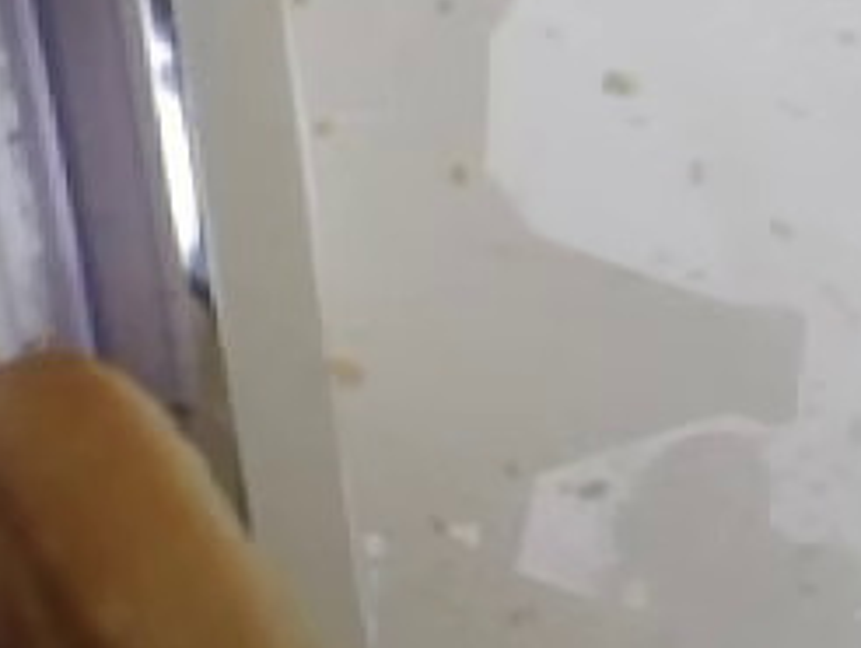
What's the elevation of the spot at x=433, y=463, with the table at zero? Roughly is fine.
0 mm
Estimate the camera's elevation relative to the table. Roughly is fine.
172 mm
